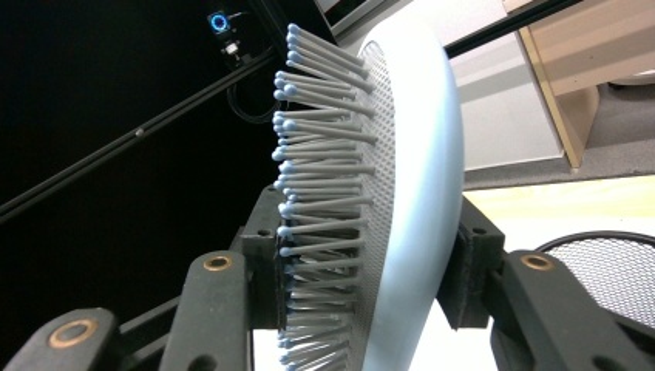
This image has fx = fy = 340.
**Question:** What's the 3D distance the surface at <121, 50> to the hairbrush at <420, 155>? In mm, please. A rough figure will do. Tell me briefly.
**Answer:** My estimate is 1359 millimeters.

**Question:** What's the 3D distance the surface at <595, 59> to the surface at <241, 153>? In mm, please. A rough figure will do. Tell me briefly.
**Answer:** My estimate is 1313 millimeters.

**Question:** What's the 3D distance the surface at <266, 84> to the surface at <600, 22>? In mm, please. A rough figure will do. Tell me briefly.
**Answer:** My estimate is 1200 millimeters.

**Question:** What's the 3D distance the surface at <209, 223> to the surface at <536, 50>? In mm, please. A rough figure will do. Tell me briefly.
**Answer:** My estimate is 1361 millimeters.

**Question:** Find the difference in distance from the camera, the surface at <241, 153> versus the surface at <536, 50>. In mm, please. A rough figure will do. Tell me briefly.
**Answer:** 250 millimeters.

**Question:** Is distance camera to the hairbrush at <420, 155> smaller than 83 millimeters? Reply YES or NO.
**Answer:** YES

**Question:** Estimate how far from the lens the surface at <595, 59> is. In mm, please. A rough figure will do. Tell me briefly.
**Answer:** The depth is 1096 millimeters.

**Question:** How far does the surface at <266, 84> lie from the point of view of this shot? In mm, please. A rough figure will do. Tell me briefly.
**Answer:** 1484 millimeters from the camera.

